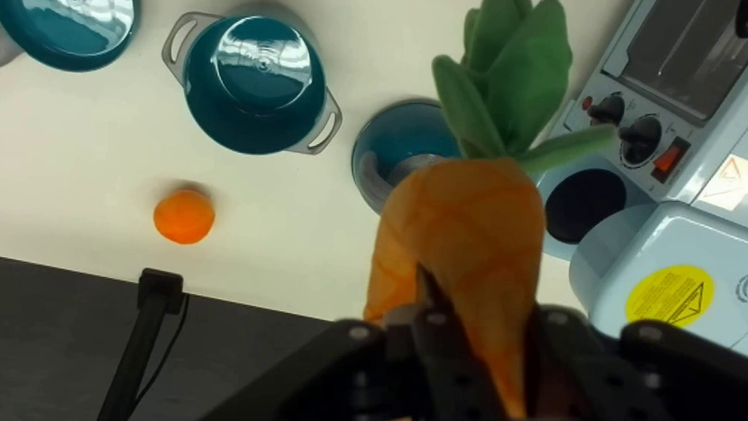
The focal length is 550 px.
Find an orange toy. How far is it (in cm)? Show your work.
Location: (182, 211)
Edges: (159, 203), (210, 229)
Span in pixels = √((210 − 159)² + (229 − 203)²) = 57 px
Real span ≈ 5.5 cm
Depth = focal length × real span ÷ span in pixels = 550 × 5.5 ÷ 57 = 53.1 cm
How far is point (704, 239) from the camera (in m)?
0.387
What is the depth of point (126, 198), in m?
0.566
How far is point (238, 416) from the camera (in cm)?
9.5
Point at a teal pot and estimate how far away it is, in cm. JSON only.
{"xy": [246, 68], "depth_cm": 50.4}
